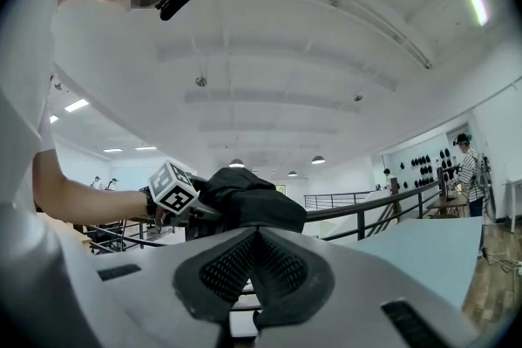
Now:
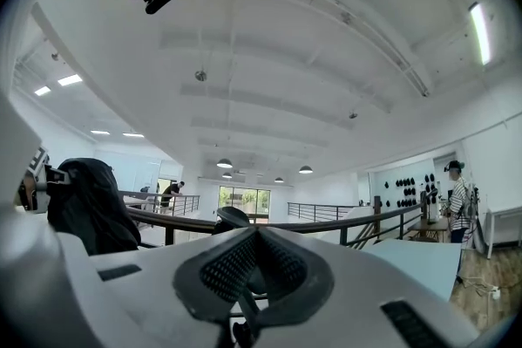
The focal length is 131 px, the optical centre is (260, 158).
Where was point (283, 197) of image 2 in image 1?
[299, 190]
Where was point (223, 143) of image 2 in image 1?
[233, 144]
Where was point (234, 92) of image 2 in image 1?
[236, 92]
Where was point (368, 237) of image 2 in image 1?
[386, 219]
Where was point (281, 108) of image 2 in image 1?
[285, 101]
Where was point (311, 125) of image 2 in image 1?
[317, 114]
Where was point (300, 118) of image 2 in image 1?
[305, 108]
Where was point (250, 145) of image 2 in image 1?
[259, 142]
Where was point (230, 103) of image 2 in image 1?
[234, 104]
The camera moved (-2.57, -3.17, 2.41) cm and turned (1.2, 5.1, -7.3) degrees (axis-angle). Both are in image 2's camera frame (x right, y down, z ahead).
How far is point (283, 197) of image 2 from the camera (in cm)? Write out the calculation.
Same point in image 1: (299, 190)
Lens distortion: small
Without the rotation = (299, 190) rotated by (-1.2, -5.1, 7.3) degrees = (282, 196)
Parallax in x = 282 - 283 = -1 px, too small to triangulate
Depth ~ 795.5 cm
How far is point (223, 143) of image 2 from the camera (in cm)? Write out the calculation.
Same point in image 1: (233, 144)
Lens distortion: small
Without the rotation = (233, 144) rotated by (-1.2, -5.1, 7.3) degrees = (223, 142)
Parallax in y = 142 - 143 = -1 px, too small to triangulate
Depth ~ 553.9 cm
